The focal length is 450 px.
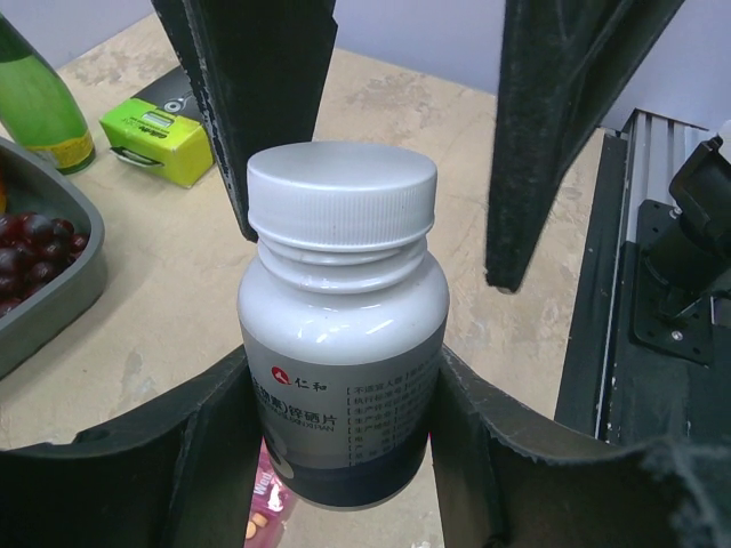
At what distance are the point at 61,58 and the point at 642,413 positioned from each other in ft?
2.596

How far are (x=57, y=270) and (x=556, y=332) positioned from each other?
43.2 centimetres

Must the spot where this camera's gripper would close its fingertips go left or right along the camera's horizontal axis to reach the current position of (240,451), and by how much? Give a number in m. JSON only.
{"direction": "left", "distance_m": 0.026}

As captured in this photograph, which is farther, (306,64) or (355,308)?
(306,64)

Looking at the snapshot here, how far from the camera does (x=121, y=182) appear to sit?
476mm

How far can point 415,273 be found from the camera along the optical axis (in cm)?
9.6

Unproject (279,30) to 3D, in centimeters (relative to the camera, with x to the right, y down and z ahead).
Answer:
(-2.2, -5.9, 10.6)

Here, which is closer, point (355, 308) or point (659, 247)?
point (355, 308)

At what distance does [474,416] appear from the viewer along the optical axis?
0.281 ft

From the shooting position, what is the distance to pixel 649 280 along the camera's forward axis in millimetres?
438

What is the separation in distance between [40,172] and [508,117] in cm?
46.1

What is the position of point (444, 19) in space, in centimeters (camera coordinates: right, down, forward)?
(10.3, -36.7, 62.9)

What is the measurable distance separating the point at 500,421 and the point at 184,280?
38.3 centimetres

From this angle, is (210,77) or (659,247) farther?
(659,247)

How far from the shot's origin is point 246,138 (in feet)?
0.338

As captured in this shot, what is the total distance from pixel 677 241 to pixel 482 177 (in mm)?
211

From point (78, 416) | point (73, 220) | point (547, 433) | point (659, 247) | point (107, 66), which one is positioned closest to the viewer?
point (547, 433)

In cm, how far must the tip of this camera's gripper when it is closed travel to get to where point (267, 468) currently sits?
20.4

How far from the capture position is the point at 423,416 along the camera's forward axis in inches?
4.54

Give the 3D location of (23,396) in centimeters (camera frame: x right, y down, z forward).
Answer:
(-26.8, 9.1, 33.7)

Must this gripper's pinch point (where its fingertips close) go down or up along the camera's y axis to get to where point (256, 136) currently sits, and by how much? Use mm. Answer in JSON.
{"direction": "up", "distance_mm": 58}

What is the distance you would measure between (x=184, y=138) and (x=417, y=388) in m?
0.429

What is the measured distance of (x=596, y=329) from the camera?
1.366 feet

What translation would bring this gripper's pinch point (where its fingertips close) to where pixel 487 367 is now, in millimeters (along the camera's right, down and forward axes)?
(107, 53, 235)

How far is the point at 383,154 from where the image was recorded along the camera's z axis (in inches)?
3.87

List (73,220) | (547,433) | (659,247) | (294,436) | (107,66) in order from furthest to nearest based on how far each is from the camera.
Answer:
(107,66) > (659,247) > (73,220) > (294,436) > (547,433)

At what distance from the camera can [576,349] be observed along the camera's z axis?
1.315 ft
